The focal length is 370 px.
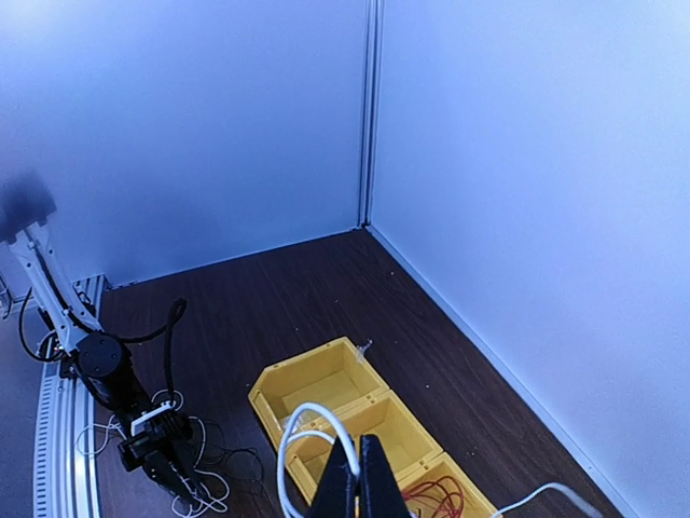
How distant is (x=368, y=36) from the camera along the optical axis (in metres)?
0.751

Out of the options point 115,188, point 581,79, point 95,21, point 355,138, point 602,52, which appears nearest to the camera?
point 602,52

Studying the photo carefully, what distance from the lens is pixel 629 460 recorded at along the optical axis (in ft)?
1.269

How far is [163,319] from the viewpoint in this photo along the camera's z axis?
680 mm

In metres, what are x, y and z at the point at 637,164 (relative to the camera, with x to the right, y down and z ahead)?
(0.347, -0.111, 0.338)

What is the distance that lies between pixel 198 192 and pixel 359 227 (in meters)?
0.459

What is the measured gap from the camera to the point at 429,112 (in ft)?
2.237

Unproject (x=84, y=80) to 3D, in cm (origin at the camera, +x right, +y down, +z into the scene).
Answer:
(-52.8, -35.0, 53.5)

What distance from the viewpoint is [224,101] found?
705 mm

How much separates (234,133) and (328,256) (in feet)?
1.195

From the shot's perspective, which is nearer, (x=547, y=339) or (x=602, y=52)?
(x=602, y=52)

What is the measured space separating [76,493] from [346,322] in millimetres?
583

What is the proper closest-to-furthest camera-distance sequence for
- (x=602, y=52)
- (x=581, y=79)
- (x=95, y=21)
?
(x=602, y=52) < (x=581, y=79) < (x=95, y=21)

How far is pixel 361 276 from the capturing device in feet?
2.710

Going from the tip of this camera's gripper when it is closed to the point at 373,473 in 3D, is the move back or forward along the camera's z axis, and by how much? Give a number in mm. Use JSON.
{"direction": "back", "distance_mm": 21}

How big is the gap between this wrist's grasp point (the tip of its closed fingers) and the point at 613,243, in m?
0.464

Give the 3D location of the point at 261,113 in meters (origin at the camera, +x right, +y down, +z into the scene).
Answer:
(-0.198, -0.318, 0.758)

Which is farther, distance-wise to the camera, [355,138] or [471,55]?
[355,138]

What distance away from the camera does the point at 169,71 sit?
2.019ft

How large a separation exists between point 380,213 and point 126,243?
653 mm

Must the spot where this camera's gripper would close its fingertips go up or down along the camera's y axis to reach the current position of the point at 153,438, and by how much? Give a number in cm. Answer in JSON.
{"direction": "down", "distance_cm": 12.8}

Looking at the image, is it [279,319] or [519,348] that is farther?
[279,319]

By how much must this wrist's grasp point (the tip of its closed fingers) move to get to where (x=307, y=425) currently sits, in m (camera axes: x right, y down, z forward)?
(-0.057, 0.167, 0.351)

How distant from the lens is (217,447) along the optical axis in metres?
0.476

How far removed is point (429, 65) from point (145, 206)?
685 millimetres

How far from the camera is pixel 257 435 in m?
0.502

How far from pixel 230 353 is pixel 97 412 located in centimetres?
27.5
